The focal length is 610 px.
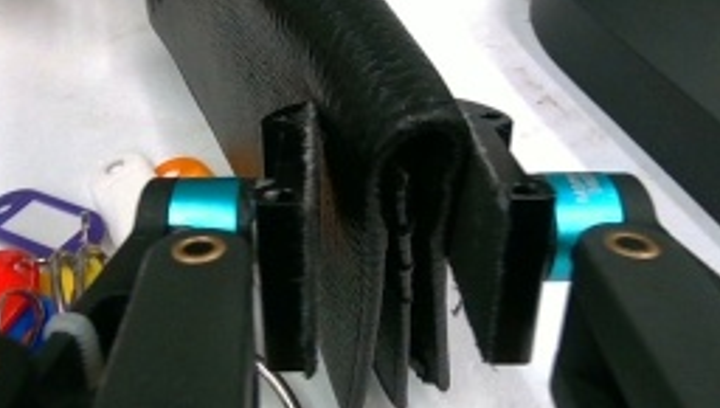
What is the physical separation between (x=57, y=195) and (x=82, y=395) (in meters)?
0.158

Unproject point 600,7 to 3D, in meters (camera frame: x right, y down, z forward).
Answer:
(0.107, -0.088, 0.276)

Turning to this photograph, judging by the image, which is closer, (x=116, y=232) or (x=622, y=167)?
(x=116, y=232)

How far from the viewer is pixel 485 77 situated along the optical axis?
245mm

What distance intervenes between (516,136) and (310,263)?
0.149m

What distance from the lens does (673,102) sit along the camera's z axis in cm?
19.9

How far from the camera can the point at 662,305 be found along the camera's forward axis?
0.219ft

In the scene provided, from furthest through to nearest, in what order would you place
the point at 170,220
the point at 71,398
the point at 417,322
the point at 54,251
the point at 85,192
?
the point at 85,192, the point at 54,251, the point at 417,322, the point at 170,220, the point at 71,398

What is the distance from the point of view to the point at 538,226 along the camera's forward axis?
0.279 ft

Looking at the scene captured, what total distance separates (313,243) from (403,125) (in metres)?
0.023

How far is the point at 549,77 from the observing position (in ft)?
0.803

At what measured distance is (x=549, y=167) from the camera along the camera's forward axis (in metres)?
0.212

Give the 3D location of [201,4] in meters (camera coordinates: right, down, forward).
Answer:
(-0.049, -0.062, 0.185)

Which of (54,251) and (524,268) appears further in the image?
(54,251)

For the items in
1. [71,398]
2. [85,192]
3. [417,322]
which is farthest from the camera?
[85,192]

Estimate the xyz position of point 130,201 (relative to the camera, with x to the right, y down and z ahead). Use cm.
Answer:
(-7.5, -0.1, 19.7)

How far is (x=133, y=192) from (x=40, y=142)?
5.0cm

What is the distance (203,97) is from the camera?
8.38 inches

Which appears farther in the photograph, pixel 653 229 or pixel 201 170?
pixel 201 170

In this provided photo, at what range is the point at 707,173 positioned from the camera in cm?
19.5

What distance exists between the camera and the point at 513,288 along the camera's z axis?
89 millimetres

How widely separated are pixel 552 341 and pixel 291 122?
0.344ft
